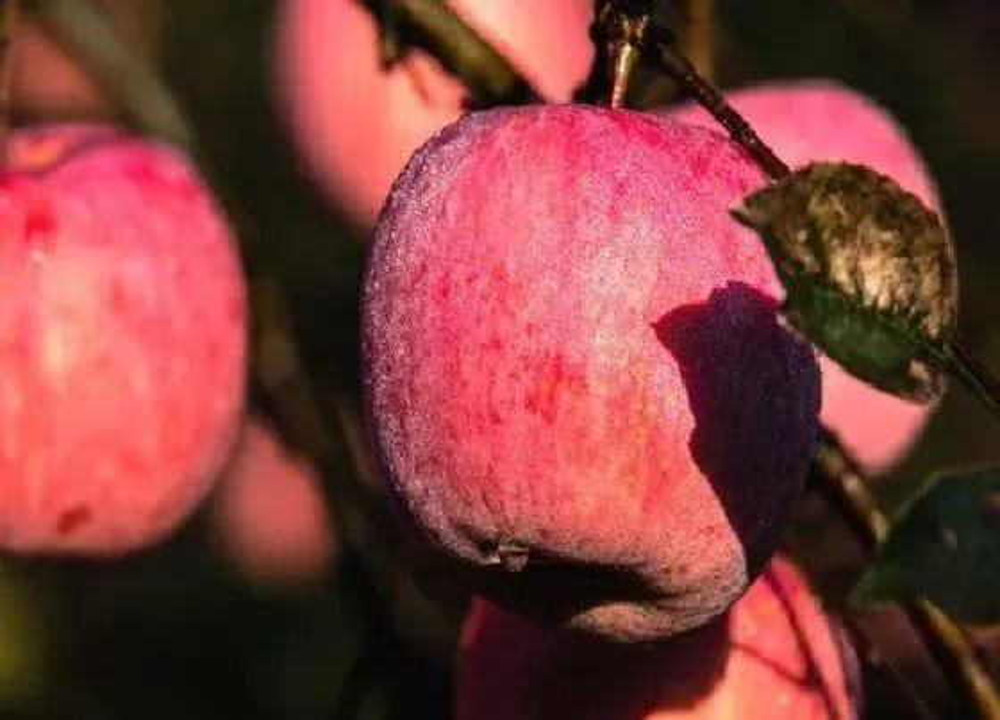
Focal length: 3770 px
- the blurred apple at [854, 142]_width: 8.0 centimeters
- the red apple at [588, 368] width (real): 8.0 centimeters
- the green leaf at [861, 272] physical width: 2.6 centimeters
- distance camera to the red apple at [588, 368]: 54.5 centimeters
